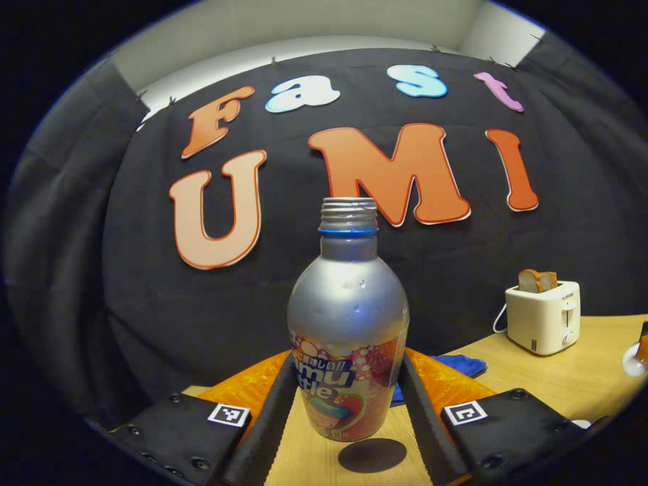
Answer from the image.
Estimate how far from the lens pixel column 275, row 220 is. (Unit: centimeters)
45.5
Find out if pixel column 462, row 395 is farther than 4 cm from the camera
Yes
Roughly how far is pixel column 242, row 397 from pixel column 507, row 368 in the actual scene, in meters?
0.430
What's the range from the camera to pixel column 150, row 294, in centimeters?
41.8
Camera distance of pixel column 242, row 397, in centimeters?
7.7
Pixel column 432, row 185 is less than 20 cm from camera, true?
No
